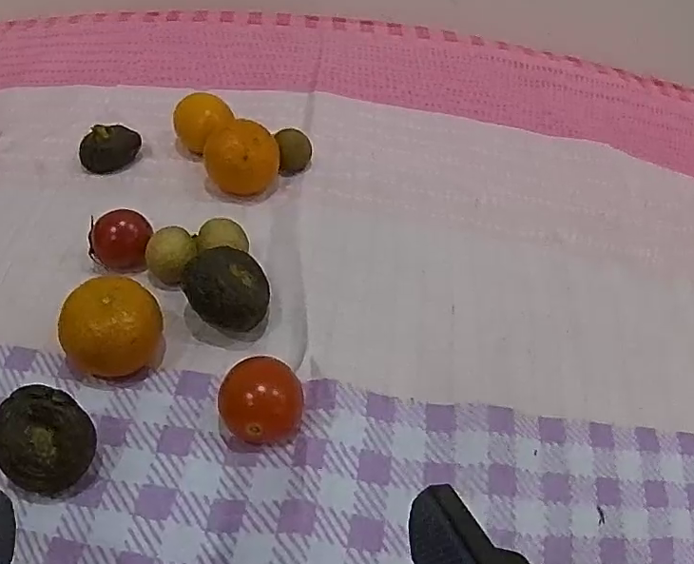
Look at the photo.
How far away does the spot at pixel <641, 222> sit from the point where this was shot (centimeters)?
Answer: approximately 35 centimeters
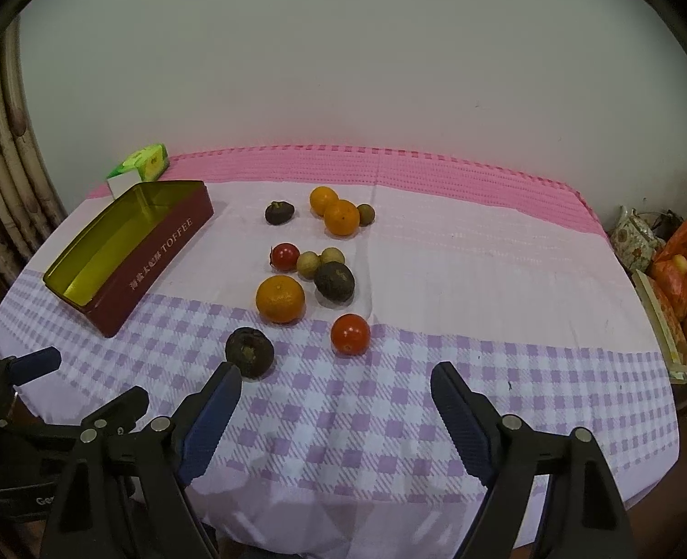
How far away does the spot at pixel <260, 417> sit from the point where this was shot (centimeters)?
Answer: approximately 18 centimeters
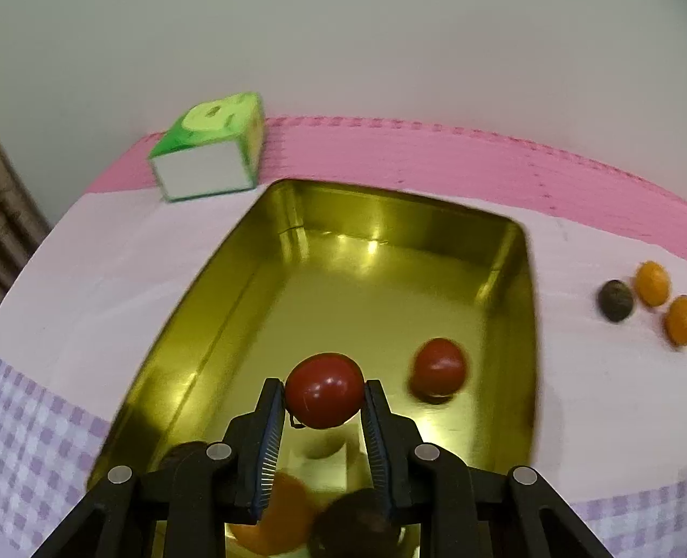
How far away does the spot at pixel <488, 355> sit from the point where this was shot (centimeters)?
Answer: approximately 18 centimeters
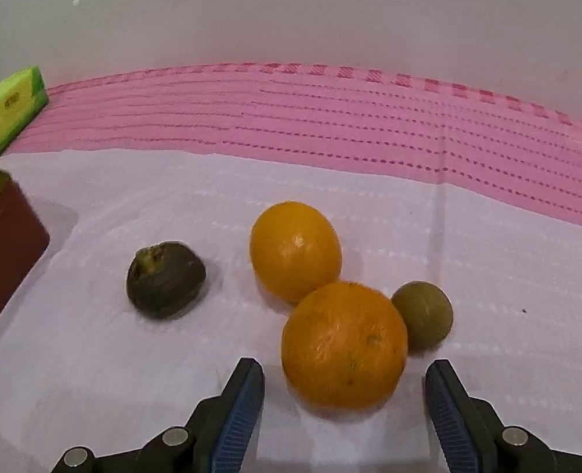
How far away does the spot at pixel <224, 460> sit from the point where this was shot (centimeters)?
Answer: approximately 7 centimeters
